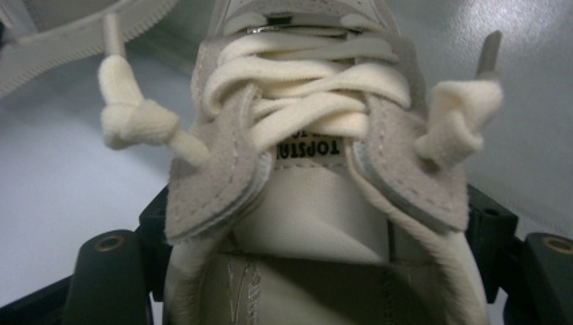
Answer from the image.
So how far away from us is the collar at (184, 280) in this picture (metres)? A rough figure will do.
Approximately 0.06 metres
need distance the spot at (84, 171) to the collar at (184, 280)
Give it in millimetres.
Approximately 154 millimetres
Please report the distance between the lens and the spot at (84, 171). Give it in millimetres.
Approximately 176 millimetres
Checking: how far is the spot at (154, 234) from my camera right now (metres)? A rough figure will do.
Approximately 0.07 metres
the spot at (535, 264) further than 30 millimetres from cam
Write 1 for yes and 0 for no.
1
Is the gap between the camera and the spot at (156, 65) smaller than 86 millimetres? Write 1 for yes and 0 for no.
0
